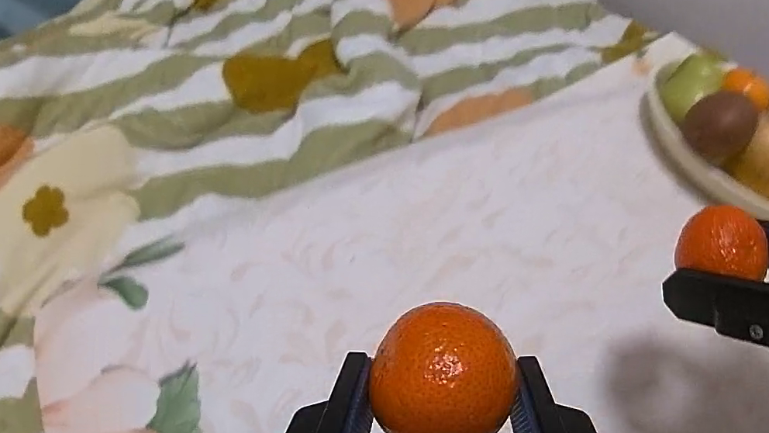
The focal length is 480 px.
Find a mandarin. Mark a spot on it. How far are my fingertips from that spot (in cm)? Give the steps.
Where the fingertips would meet: at (442, 370), depth ≈ 13.1 cm
Mandarin: at (444, 365), depth ≈ 9.7 cm
Forward = object depth - fingertip depth = 9.7 - 13.1 = -3.4 cm
Right of the fingertips ≈ 0.1 cm
Down from the fingertips ≈ -1.0 cm
Total distance = √(forward² + right² + down²) = √((-3.4)² + 0.1² + (-1.0)²) = 3.5 cm
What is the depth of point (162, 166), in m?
0.529
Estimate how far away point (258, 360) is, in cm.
22.4
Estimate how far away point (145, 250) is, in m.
0.265
